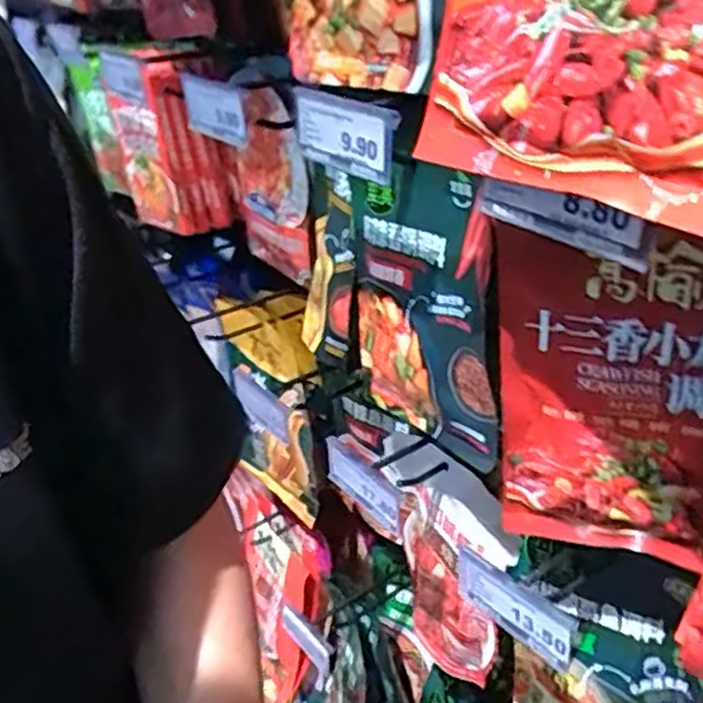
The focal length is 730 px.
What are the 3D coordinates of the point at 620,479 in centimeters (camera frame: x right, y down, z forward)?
(17.7, 8.4, 47.8)

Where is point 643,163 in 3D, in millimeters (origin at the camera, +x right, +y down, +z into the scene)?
(120, -78, 299)

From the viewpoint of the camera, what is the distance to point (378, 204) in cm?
55.8

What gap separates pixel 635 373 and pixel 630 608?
248mm

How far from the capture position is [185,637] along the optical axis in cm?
36.9

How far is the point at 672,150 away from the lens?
28.7 cm

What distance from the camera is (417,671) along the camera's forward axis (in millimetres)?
1067

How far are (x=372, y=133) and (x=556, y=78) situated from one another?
0.146m

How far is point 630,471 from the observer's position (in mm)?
472

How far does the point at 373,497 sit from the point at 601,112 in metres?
0.396

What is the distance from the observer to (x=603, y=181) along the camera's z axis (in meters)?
0.306

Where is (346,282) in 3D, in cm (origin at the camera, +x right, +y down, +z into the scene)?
(-0.5, -6.6, 68.7)

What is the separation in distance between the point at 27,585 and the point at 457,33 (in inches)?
12.34

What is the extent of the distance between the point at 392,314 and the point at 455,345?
66mm

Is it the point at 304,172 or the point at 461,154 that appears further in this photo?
the point at 304,172

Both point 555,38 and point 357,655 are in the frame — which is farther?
point 357,655

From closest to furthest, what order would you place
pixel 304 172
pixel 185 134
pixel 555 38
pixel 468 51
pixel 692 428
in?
pixel 555 38
pixel 468 51
pixel 692 428
pixel 304 172
pixel 185 134

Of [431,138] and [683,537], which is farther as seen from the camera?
[683,537]

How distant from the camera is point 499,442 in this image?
1.742ft

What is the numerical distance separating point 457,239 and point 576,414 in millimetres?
140

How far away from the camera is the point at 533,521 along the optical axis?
0.541m

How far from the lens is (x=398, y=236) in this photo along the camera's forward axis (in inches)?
21.64

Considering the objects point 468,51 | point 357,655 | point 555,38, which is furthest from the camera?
point 357,655
